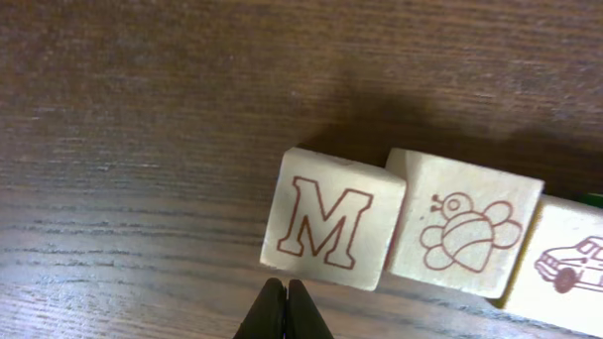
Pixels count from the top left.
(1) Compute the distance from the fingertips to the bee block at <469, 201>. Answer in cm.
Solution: 5.6 centimetres.
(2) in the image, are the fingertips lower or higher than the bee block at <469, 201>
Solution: Lower.
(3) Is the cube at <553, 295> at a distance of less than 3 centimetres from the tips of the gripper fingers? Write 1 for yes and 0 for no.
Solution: 0
